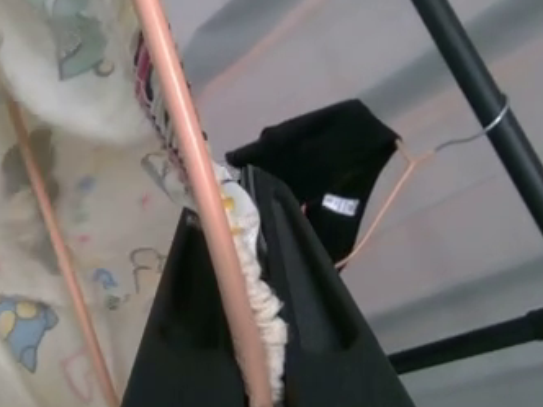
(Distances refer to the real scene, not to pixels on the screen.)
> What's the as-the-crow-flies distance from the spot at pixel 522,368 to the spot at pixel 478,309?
It's about 12.9 cm.
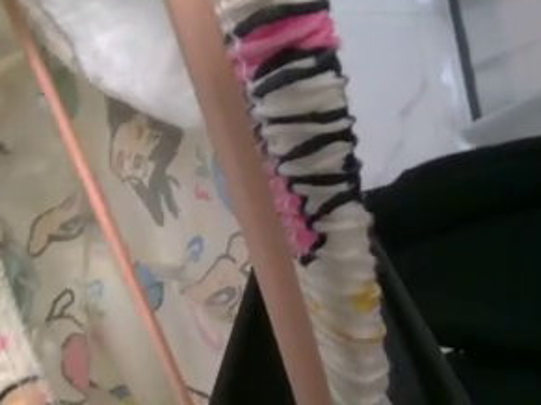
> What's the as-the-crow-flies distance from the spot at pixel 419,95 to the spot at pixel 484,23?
It's about 24.0 cm.
